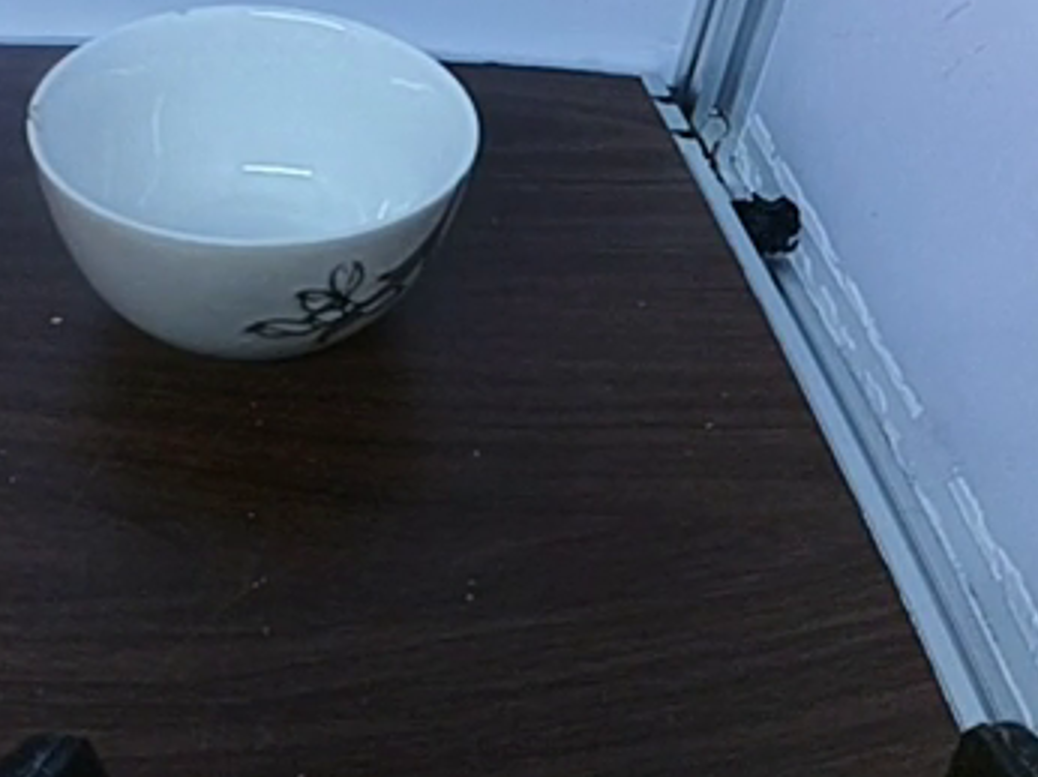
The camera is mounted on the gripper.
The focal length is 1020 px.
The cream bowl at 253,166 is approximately 10 centimetres in width.
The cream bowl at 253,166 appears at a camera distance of 30 centimetres.
